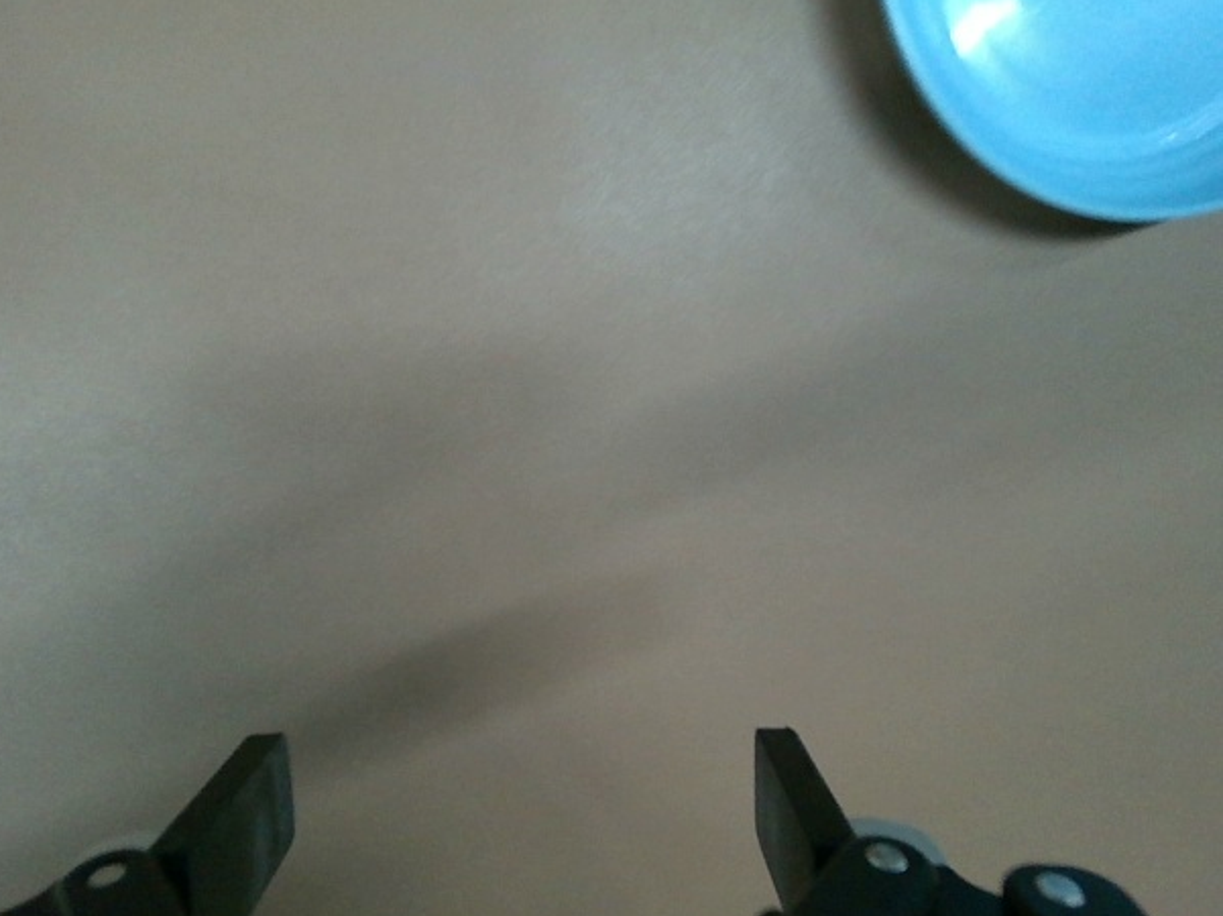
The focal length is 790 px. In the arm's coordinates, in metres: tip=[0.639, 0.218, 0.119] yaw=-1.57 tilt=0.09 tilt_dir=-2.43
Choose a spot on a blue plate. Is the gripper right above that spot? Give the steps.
Blue plate: pixel (1075, 74)
Spot straight below the gripper: (523, 560)
Error right in the picture ≈ 0.190 m
Error up in the picture ≈ 0.165 m
Picture right, in the arm's axes = (cos(yaw), sin(yaw)) = (cos(-1.57), sin(-1.57)) = (0.001, -1.000)
Picture up, in the arm's axes = (-sin(yaw), cos(yaw)) = (1.000, 0.001)
Move = error right * picture right + error up * picture up = 0.190 * (0.001, -1.000) + 0.165 * (1.000, 0.001) = (0.165, -0.190) m
Target = tip + move = (0.639, 0.218) + (0.165, -0.190) = (0.804, 0.028) m
Distance to move = sqrt(0.165^2 + (-0.190)^2) = 0.252 m
Lined up (within 0.02 m)? 0.252 >= 0.02, so no
